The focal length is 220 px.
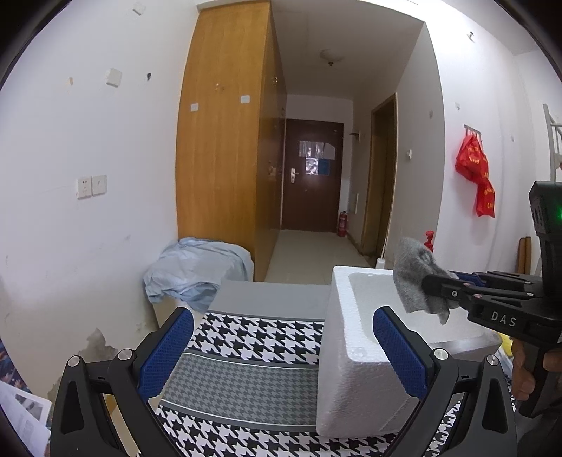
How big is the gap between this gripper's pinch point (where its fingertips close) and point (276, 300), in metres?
0.38

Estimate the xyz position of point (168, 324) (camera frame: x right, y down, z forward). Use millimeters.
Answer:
(-54, 38, 87)

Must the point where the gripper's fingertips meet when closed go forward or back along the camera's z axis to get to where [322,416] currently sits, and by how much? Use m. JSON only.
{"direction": "forward", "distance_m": 0.047}

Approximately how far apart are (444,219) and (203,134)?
5.762 ft

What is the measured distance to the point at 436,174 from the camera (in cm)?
121.1

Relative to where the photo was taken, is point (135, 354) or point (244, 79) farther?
point (244, 79)

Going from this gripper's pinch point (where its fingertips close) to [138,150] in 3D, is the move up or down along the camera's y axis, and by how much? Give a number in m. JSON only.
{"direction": "up", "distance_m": 0.542}

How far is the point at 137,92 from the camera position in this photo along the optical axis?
738 mm

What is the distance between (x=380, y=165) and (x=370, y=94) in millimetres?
1090

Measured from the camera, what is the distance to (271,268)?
2455 millimetres

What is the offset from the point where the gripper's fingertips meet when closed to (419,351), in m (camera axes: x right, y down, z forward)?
(0.055, 0.008, -0.064)

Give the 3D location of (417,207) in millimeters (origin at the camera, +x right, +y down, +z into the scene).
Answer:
(1101, -303, 1502)

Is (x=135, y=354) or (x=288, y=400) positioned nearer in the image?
(x=135, y=354)

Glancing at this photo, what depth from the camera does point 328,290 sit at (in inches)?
21.39

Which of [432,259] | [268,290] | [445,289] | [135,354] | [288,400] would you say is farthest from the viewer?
[268,290]

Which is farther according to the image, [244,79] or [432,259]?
[244,79]

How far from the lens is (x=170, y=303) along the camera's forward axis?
1031mm

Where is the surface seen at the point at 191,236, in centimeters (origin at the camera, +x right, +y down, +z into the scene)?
(-66.5, -6.1, 148.2)

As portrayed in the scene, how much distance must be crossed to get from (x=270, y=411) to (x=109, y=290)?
38.84 inches

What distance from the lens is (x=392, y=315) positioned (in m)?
0.10

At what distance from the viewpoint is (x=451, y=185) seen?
113.1 centimetres

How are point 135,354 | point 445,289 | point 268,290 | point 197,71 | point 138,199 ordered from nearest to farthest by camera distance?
point 135,354 < point 445,289 < point 268,290 < point 138,199 < point 197,71

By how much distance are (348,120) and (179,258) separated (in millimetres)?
3657

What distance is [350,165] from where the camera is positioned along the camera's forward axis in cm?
361.2

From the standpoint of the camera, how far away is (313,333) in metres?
0.39

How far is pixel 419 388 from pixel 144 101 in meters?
1.40

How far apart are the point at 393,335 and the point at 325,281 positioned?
2182mm
